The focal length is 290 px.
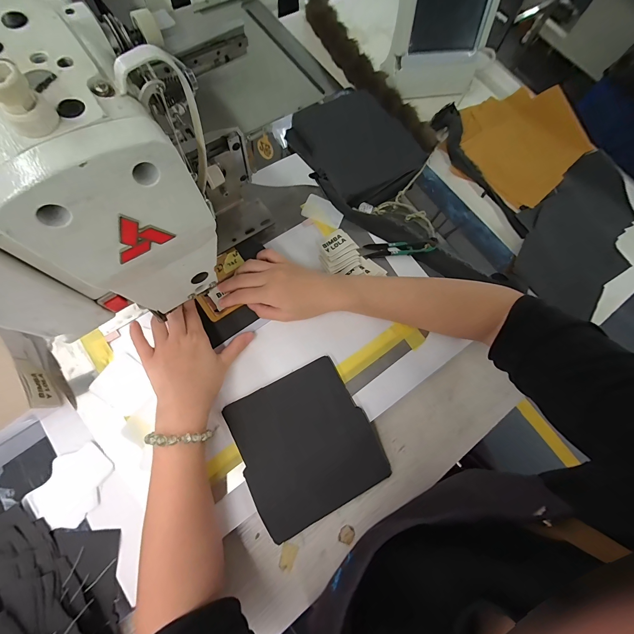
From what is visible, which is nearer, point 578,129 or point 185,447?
point 185,447

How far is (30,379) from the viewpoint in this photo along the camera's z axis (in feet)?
1.052

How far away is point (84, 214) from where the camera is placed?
159 mm

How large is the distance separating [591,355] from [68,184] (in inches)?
15.49

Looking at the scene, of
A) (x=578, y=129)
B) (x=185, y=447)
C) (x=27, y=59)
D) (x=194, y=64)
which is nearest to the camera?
(x=27, y=59)

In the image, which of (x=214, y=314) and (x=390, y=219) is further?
(x=390, y=219)

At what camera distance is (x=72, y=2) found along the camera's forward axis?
0.172 metres

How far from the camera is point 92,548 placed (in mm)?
305

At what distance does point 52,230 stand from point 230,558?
14.13 inches

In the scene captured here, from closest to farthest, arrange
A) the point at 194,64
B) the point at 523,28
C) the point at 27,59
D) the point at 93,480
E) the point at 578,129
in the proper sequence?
1. the point at 27,59
2. the point at 93,480
3. the point at 194,64
4. the point at 578,129
5. the point at 523,28

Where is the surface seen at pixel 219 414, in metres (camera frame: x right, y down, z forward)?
(-0.117, 0.116, 0.353)

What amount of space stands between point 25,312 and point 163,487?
0.190m

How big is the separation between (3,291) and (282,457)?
29.7 centimetres

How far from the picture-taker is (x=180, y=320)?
348 millimetres

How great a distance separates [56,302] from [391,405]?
0.349 m

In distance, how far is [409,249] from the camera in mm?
429

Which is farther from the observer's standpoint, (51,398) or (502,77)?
(502,77)

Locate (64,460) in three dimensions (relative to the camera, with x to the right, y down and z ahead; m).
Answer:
(-0.278, 0.157, 0.324)

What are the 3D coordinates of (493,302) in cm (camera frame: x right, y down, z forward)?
(21.2, -1.7, 35.4)

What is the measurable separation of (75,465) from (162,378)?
14.1 centimetres

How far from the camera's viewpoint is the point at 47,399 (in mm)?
325

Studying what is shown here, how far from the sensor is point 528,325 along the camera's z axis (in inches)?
11.83

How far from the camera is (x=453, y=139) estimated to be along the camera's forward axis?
51.9 centimetres
